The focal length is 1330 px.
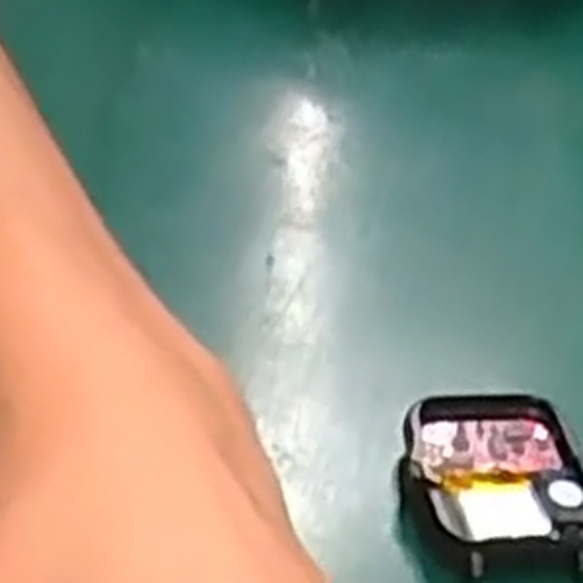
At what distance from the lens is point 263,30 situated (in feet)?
1.477

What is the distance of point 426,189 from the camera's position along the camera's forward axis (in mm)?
423

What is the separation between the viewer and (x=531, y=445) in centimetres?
29.6

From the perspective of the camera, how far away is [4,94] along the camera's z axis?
308 millimetres

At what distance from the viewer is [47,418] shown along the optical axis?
22.8cm

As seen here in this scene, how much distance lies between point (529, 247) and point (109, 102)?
5.48 inches

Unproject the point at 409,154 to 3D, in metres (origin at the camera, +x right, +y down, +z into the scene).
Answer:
(0.037, -0.043, 0.423)

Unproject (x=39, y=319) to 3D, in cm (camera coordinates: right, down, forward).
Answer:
(-4.6, 0.5, 24.3)

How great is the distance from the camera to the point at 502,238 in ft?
1.354

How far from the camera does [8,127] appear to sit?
29.3cm

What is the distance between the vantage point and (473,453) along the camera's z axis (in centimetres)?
29.1

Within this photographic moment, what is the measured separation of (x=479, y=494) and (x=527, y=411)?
28 millimetres

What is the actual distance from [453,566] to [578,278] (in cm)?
15.0

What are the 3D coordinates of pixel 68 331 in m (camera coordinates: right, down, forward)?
(-0.041, 0.007, 0.242)

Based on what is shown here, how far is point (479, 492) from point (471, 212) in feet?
0.499

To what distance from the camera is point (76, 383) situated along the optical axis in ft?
0.767
